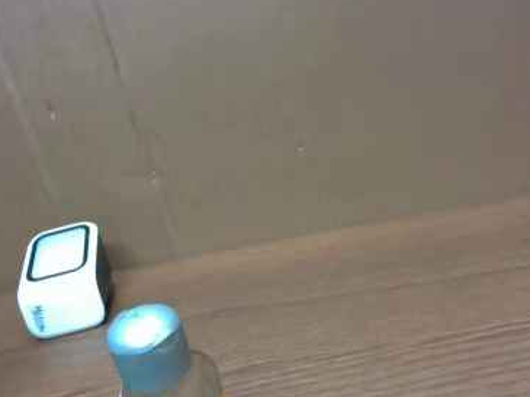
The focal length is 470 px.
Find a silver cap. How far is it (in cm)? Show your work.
Location: (147, 341)
Edge pixels: (135, 307), (162, 390)
Apparent size = sqrt((162 - 135)^2 + (390 - 307)^2) = 87 px
True size ≈ 3.5 cm
Distance from the camera = focal length * true size / apparent size = 470 * 3.5 / 87 = 18.9 cm
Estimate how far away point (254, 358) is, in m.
0.421
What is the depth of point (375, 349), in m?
0.394
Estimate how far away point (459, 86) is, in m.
0.541
